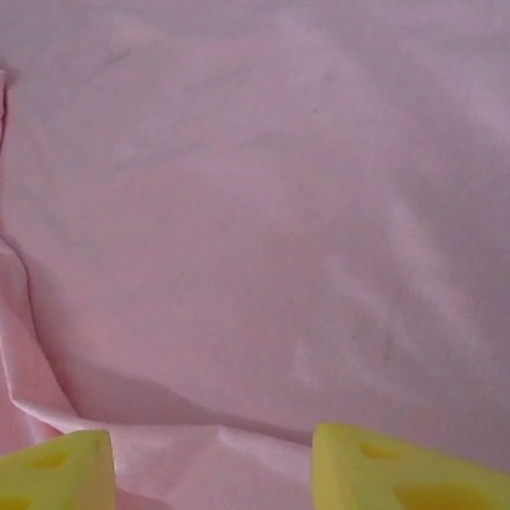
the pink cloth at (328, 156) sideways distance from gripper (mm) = right 39
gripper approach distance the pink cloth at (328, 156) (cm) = 11.0
